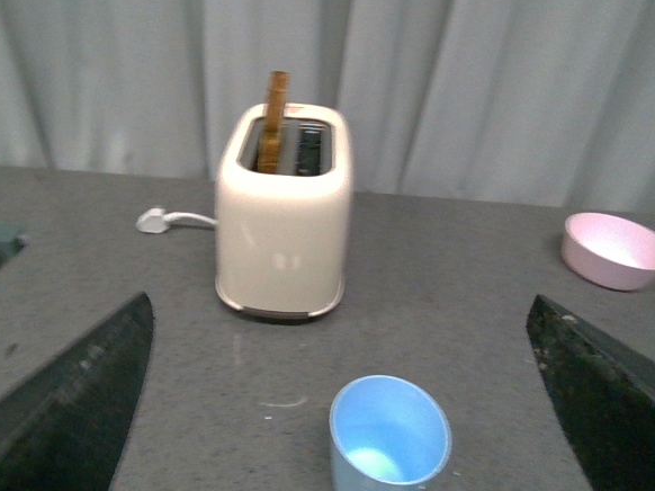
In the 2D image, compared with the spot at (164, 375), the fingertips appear higher.
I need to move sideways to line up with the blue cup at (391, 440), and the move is 6.6 cm to the right.
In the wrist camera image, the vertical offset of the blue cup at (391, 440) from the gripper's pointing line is 25.5 cm down.
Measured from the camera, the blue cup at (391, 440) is 35.2 cm away.
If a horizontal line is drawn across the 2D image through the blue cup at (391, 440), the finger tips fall above it.
